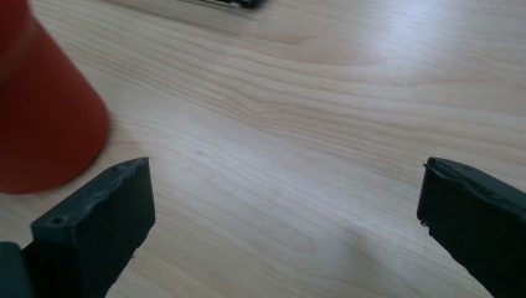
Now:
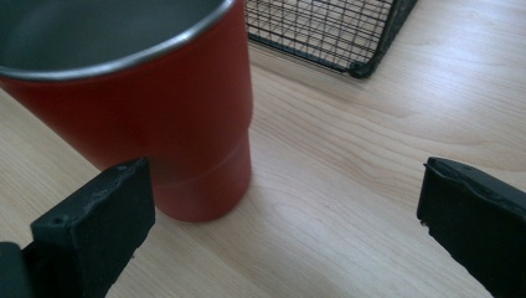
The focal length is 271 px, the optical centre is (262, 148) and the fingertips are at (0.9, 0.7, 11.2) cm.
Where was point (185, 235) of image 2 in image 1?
[25, 211]
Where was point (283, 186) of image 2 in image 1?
[150, 138]
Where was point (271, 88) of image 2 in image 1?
[147, 32]
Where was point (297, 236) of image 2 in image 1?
[161, 192]
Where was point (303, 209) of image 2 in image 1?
[171, 159]
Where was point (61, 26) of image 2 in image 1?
out of view
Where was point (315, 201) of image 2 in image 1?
[186, 149]
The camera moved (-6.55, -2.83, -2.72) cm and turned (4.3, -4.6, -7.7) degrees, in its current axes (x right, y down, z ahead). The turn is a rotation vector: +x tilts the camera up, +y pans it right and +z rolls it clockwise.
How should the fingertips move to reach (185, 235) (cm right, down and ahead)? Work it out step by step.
Same point in image 1: (25, 211)
Lens distortion: small
Corrected for the turn = (25, 211) rotated by (-4.3, 4.6, 7.7) degrees = (51, 198)
Shift in x = 51 - 185 = -134 px
Pixels from centre = 51 - 262 = -211 px
Depth = (focal length * move right - pixels from centre * move ahead) / shift = (271 * (-6.55) - (-211) * (-2.72)) / (-134) = (-1775.05 - 573.92) / (-134) = -2348.97 / (-134) = 17.5 cm
Right of the camera = (x - centre x) * depth / focal length = (185 - 262) * 17.5 / 271 = -5.0 cm
Down from the camera = (y - centre y) * depth / focal length = (235 - 148) * 17.5 / 271 = 5.6 cm
From the fingertips = (right, down, depth) - fingertips = (-5.0, 5.6, 17.5) - (0.9, 0.7, 11.2) = (-5.9, 4.9, 6.3) cm
Between the fingers? no
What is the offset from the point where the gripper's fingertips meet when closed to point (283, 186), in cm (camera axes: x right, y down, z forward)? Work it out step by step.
Same point in image 1: (150, 138)
Lens distortion: small
Corrected for the turn = (150, 138) rotated by (-4.3, 4.6, 7.7) degrees = (176, 145)
Shift in x = 176 - 283 = -107 px
Pixels from centre = 176 - 262 = -86 px
Depth = (focal length * move right - pixels from centre * move ahead) / shift = (271 * (-6.55) - (-86) * (-2.72)) / (-107) = (-1775.05 - 233.92) / (-107) = -2008.97 / (-107) = 18.8 cm
Right of the camera = (x - centre x) * depth / focal length = (283 - 262) * 18.8 / 271 = 1.5 cm
Down from the camera = (y - centre y) * depth / focal length = (186 - 148) * 18.8 / 271 = 2.6 cm
From the fingertips = (right, down, depth) - fingertips = (1.5, 2.6, 18.8) - (0.9, 0.7, 11.2) = (0.6, 1.9, 7.6) cm
Between the fingers? no
